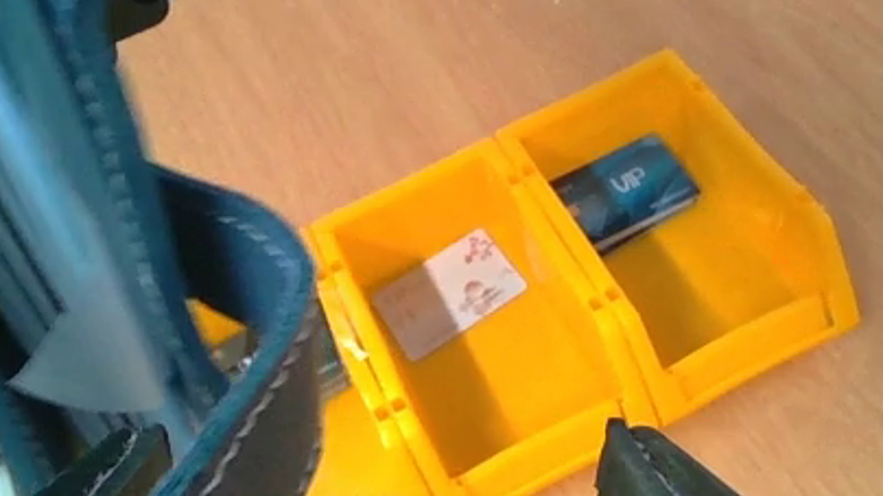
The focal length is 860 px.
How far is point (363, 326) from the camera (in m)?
0.454
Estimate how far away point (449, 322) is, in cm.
52.7
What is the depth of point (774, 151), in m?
0.544
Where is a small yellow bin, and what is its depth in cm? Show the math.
Location: (724, 291)
Endpoints: (605, 82), (772, 366)
Apparent size = sqrt((772 - 605)^2 + (366 - 82)^2) = 329 px
Physical size ≈ 18.1 cm
Distance from the camera = focal length * physical size / apparent size = 860 * 18.1 / 329 = 47.3 cm
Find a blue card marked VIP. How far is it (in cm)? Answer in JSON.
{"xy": [632, 189], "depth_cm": 53.6}
